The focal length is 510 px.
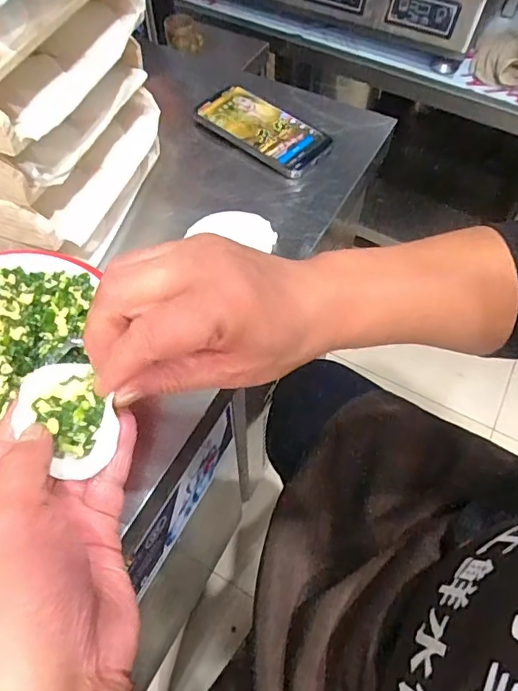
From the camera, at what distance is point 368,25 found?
99.4 centimetres

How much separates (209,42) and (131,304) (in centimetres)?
103.0

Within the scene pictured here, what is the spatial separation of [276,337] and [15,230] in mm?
290

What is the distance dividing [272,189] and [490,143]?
2.394 feet

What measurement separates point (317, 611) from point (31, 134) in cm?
48.4

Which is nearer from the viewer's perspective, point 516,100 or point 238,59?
point 516,100

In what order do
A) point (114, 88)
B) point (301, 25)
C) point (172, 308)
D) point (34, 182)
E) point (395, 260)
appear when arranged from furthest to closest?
point (301, 25), point (114, 88), point (34, 182), point (395, 260), point (172, 308)

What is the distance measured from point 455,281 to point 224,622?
94.9 centimetres

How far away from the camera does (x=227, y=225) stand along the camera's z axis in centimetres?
51.6

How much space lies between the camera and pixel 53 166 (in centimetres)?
40.3

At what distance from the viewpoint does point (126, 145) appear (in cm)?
50.0

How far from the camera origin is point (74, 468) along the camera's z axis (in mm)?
272

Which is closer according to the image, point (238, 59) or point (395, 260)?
point (395, 260)

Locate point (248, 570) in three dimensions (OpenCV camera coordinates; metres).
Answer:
(-0.023, 0.467, 1.075)

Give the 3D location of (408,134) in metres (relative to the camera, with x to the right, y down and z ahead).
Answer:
(0.327, -0.463, 1.103)

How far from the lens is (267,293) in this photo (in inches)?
10.01

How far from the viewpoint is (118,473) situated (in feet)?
0.895

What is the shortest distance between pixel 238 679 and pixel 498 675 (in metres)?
0.370

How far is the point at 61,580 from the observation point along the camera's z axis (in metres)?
0.203

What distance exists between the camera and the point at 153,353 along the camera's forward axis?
24.4 centimetres

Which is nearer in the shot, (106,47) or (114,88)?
(106,47)

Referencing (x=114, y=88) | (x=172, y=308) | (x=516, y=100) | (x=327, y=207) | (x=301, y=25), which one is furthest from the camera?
(x=301, y=25)

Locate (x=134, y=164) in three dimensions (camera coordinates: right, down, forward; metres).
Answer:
(-0.127, -0.184, 0.509)
